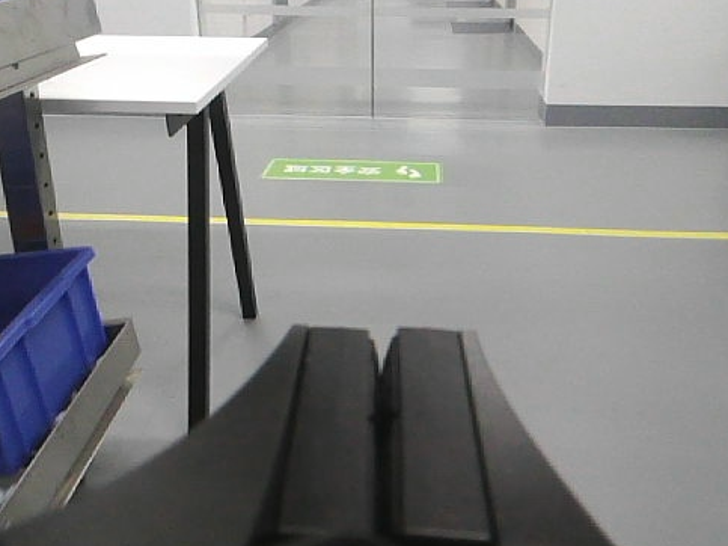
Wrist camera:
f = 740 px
Where in the image do you see the grey floor, and how far from the camera (in feet)? x=624, y=344, 6 ft
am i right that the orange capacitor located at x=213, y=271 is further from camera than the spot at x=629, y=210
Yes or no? I can't find the orange capacitor in this picture.
